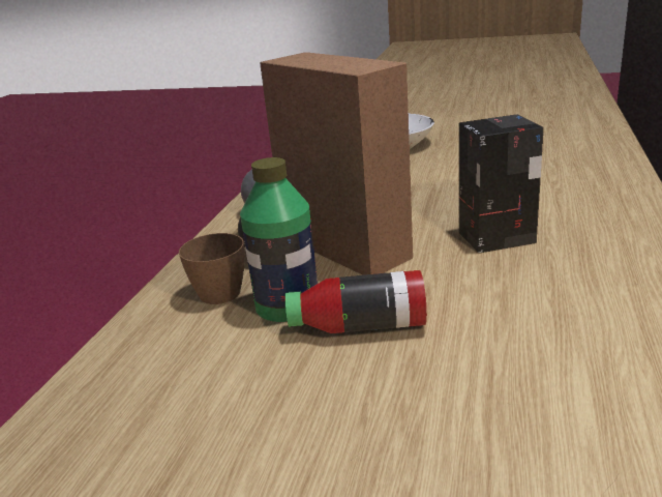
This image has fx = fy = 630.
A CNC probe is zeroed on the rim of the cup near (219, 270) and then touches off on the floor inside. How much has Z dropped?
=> about 0.052 m
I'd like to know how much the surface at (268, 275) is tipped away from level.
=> about 90°
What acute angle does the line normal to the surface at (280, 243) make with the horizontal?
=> about 0°
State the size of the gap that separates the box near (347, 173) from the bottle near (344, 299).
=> about 0.060 m
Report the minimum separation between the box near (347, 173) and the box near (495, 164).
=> about 0.069 m
